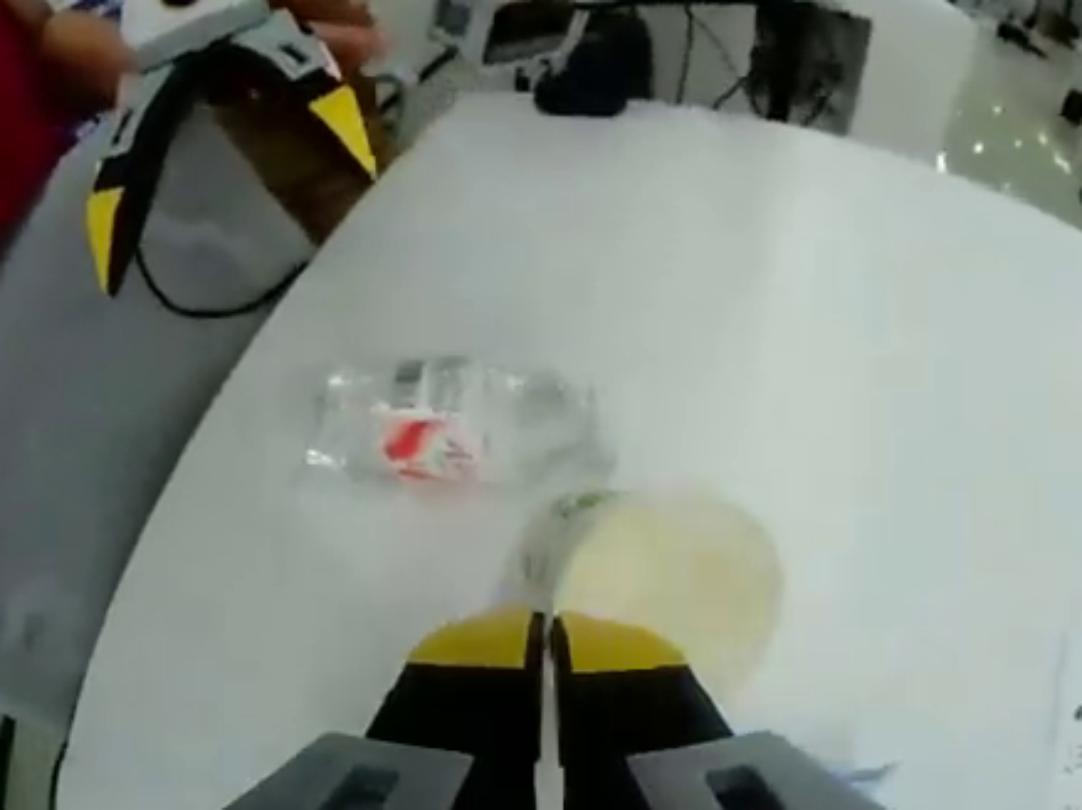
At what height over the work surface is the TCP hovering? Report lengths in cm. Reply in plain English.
The tool tip's height over the work surface is 10.6 cm.
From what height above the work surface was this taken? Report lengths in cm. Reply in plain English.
The camera is 24.3 cm above the work surface.
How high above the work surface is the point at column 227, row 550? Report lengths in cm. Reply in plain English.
Relative to the work surface, the height of the point at column 227, row 550 is 0.0 cm.
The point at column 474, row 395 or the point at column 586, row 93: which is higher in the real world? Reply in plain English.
The one that's higher is the point at column 474, row 395.
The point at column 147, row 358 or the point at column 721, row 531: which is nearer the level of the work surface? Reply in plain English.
Of the point at column 147, row 358 and the point at column 721, row 531, the point at column 147, row 358 is lower.
